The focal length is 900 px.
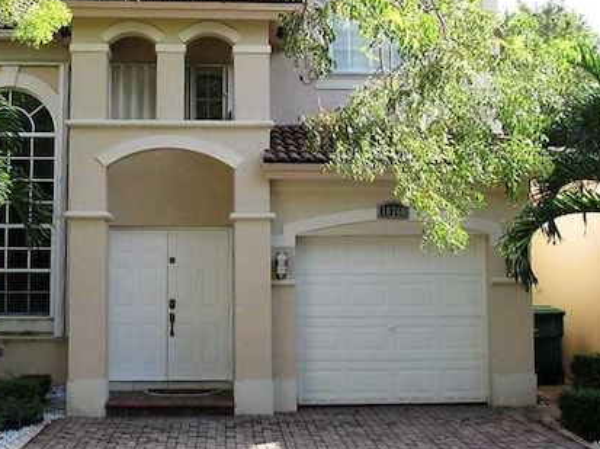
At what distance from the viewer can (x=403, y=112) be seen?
390 inches

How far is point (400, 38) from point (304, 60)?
137 inches

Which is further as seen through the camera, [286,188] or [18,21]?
[286,188]

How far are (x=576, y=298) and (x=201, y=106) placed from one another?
7577 mm

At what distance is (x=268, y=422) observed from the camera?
11.8m

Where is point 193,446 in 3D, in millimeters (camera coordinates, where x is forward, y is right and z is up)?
(10288, -1209, -2529)

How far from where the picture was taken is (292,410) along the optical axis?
12493 mm

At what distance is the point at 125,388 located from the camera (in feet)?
44.3

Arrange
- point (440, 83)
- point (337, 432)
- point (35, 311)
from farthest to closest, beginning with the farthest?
point (35, 311), point (337, 432), point (440, 83)

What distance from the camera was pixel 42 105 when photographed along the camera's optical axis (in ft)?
46.1

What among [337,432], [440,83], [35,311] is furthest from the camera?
[35,311]

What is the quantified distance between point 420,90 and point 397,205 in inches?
135

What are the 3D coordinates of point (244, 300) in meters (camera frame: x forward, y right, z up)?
(12.27, -0.75, -1.03)

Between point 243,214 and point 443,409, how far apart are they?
154 inches

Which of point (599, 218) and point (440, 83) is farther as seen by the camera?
point (599, 218)

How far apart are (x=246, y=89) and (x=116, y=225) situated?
3053 mm

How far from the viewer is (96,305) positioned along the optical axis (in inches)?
475

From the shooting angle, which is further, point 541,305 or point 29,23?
point 541,305

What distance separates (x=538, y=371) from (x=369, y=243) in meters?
4.05

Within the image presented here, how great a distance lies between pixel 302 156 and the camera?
1232 cm

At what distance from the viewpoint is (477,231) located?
42.5 ft

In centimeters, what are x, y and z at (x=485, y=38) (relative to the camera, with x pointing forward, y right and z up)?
(948, 198, 198)

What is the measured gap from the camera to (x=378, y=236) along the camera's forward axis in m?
13.0
